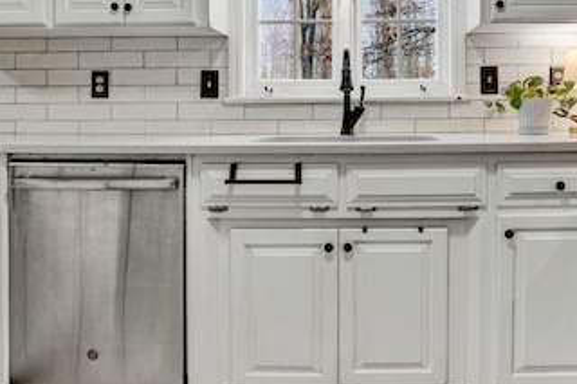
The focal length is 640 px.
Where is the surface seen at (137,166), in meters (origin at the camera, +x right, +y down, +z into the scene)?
(-0.49, -0.09, 2.20)

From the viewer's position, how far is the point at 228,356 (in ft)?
7.36

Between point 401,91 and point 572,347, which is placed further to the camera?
point 401,91

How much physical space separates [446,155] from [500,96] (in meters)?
0.75

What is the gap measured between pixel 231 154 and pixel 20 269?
0.82 m

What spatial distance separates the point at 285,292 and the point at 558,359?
36.7 inches

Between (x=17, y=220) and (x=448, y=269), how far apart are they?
4.76ft

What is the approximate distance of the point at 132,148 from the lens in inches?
84.8

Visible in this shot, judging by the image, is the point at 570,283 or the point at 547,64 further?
the point at 547,64

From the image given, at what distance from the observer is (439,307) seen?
214 centimetres

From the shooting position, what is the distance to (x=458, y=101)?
266cm

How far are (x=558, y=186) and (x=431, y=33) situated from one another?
101 centimetres

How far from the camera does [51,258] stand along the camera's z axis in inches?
90.1

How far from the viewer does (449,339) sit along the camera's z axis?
2157 millimetres

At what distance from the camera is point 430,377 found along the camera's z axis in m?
2.18

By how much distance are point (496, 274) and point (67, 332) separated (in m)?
1.44

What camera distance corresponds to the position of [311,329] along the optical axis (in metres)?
2.19

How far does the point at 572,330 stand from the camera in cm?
211

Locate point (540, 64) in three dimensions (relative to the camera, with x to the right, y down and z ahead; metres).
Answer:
(1.07, -0.54, 2.61)

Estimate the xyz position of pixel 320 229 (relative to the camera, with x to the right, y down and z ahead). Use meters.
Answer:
(0.11, 0.12, 2.15)

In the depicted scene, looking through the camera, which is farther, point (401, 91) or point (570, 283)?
point (401, 91)
